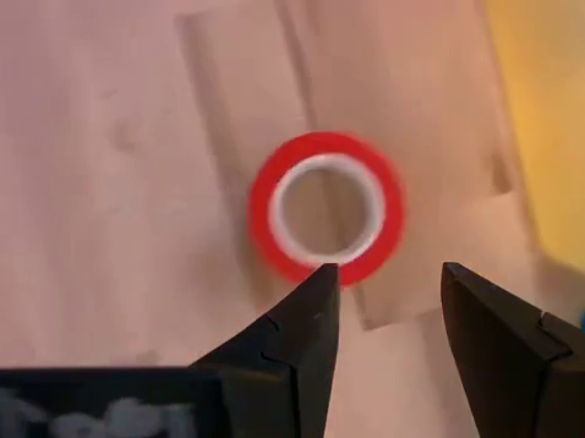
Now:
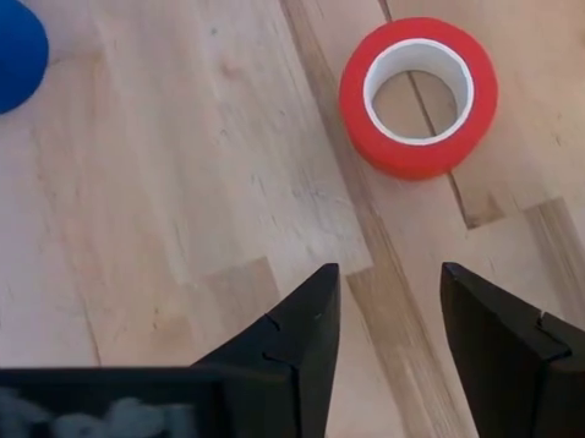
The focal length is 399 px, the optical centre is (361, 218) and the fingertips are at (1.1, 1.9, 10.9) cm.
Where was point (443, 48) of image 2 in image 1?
[358, 166]
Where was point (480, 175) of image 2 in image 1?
[382, 280]
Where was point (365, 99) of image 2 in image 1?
[275, 214]
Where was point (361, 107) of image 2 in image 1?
[271, 222]
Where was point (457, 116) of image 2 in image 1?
[364, 233]
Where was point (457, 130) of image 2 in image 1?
[365, 250]
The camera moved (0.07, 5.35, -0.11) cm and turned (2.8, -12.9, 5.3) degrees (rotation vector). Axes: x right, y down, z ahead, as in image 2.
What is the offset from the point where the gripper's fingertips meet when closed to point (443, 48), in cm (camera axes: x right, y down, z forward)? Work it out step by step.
In image 1: (358, 166)
Lens distortion: small
With the camera's turn undone = (358, 166) rotated by (-2.8, 12.9, -5.3) degrees = (445, 181)
Shift in y = 181 - 48 = 133 px
Pixels from centre = 181 - 218 = -37 px
Depth = (focal length × move down - pixels from centre × move ahead) / shift = (399 × 5.35 - (-37) × (-0.11)) / 133 = (2134.65 - 4.07) / 133 = 2130.58 / 133 = 16.0 cm
Right of the camera = (x - centre x) × depth / focal length = (443 - 361) × 16.0 / 399 = 3.3 cm
Down from the camera = (y - centre y) × depth / focal length = (48 - 218) × 16.0 / 399 = -6.8 cm
Offset = (right, down, depth) - fingertips = (3.3, -6.8, 16.0) - (1.1, 1.9, 10.9) = (2.2, -8.7, 5.1) cm
Between the fingers? no
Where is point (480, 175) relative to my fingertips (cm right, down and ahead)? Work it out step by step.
In image 1: (382, 280)
Lens distortion: small
With the camera's turn undone = (382, 280) rotated by (-2.8, 12.9, -5.3) degrees = (482, 296)
Shift in y = 296 - 175 = 121 px
Pixels from centre = 296 - 218 = 78 px
Depth = (focal length × move down - pixels from centre × move ahead) / shift = (399 × 5.35 - 78 × (-0.11)) / 121 = (2134.65 - (-8.58)) / 121 = 2143.23 / 121 = 17.7 cm
Right of the camera = (x - centre x) × depth / focal length = (480 - 361) × 17.7 / 399 = 5.3 cm
Down from the camera = (y - centre y) × depth / focal length = (175 - 218) × 17.7 / 399 = -1.9 cm
Offset = (right, down, depth) - fingertips = (5.3, -1.9, 17.7) - (1.1, 1.9, 10.9) = (4.2, -3.8, 6.8) cm
Between the fingers? no
